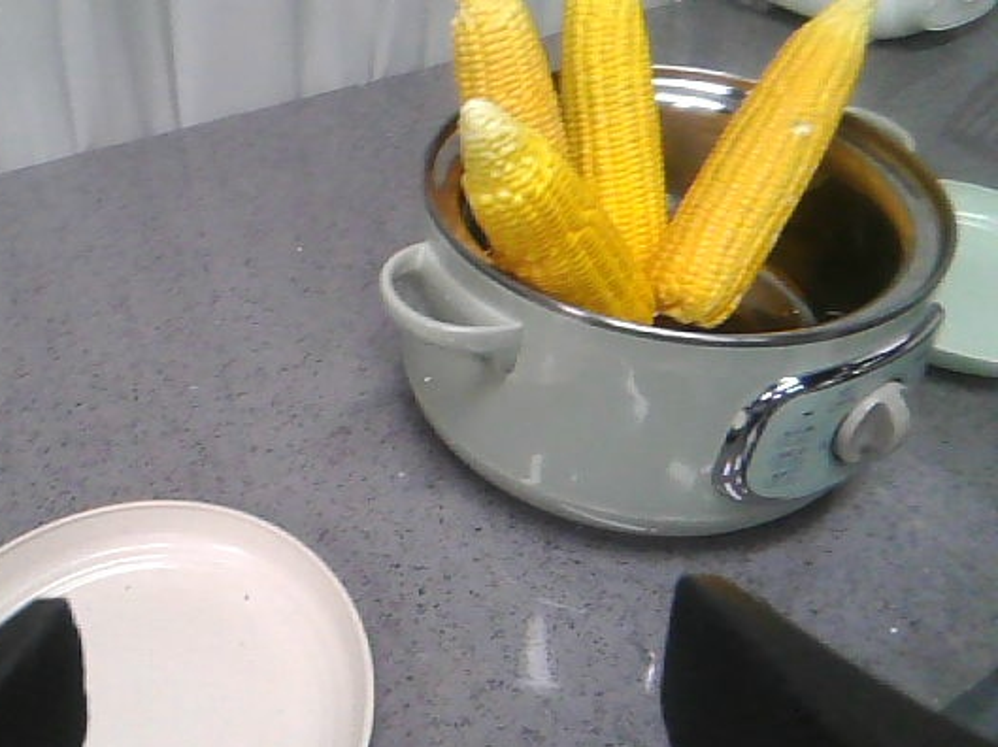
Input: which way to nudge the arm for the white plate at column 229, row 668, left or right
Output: left
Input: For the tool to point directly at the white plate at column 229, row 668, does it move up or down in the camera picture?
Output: down
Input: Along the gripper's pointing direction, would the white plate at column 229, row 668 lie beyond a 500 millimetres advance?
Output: no
